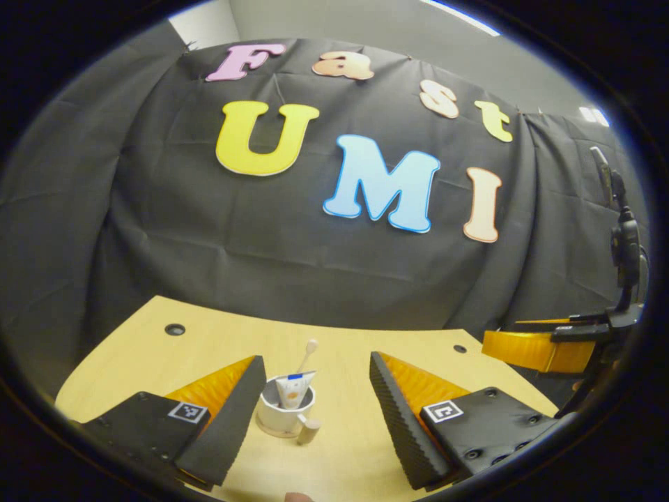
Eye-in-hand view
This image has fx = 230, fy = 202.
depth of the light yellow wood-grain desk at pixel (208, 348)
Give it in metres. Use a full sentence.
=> From the lens, the light yellow wood-grain desk at pixel (208, 348) is about 0.415 m away.
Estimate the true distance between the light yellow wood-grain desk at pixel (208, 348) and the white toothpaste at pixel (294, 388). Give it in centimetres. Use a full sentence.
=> The light yellow wood-grain desk at pixel (208, 348) and the white toothpaste at pixel (294, 388) are 31.7 cm apart.
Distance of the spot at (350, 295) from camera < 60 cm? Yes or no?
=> no
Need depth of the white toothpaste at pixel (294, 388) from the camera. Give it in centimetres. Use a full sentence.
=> From the lens, the white toothpaste at pixel (294, 388) is about 22.8 cm away.
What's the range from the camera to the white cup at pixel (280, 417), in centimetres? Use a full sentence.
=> The white cup at pixel (280, 417) appears at a camera distance of 23.6 cm.
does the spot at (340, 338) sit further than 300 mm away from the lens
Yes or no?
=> yes
